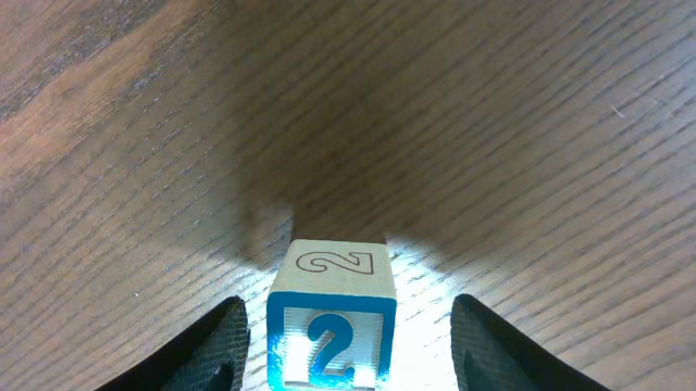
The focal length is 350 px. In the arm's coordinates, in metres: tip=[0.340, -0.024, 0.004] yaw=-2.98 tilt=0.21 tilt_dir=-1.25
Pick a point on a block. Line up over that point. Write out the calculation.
Block: at (332, 297)
Going straight down, the gripper lands at: (344, 323)
Error right in the picture ≈ -0.002 m
Error up in the picture ≈ 0.017 m
Picture right, in the arm's axes = (cos(yaw), sin(yaw)) = (cos(-2.98), sin(-2.98)) = (-0.987, -0.161)
Picture up, in the arm's axes = (-sin(yaw), cos(yaw)) = (0.161, -0.987)
Move = error right · picture right + error up · picture up = -0.002 · (-0.987, -0.161) + 0.017 · (0.161, -0.987) = (0.005, -0.016) m
Target = tip + move = (0.340, -0.024) + (0.005, -0.016) = (0.345, -0.040) m
Length of the move = √(0.005² + (-0.016)²) = 0.017 m
Lined up already (within 0.02 m)? 0.017 < 0.02, so yes
